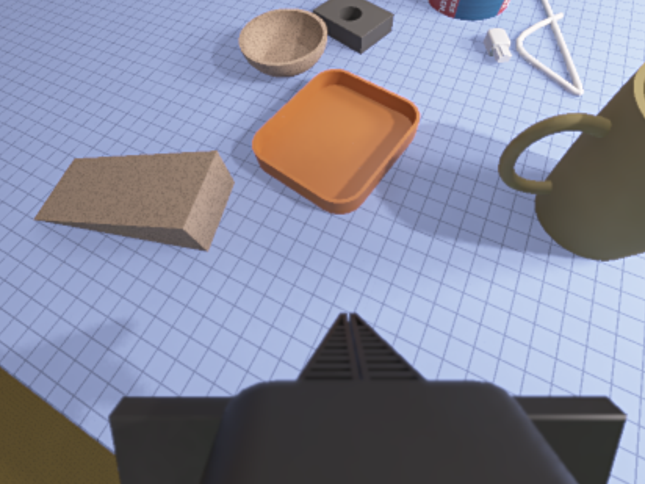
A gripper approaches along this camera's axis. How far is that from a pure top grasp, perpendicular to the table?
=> 22 degrees
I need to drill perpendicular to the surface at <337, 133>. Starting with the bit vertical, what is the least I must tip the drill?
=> 0 degrees
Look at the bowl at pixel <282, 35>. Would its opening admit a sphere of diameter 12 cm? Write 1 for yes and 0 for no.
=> 0
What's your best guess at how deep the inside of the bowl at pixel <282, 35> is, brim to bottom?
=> 3 cm
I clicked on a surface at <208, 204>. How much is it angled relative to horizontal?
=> 90 degrees
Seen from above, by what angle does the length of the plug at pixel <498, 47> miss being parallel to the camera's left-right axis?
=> 87 degrees
